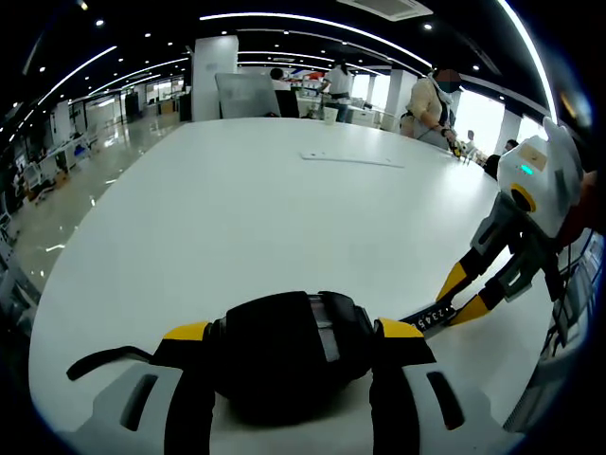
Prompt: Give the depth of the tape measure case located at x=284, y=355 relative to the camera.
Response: 6.3 centimetres

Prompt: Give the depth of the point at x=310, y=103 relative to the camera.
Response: 257.1 centimetres

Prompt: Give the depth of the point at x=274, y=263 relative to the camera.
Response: 20.1 centimetres

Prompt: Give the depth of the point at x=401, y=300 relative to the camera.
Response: 17.8 centimetres

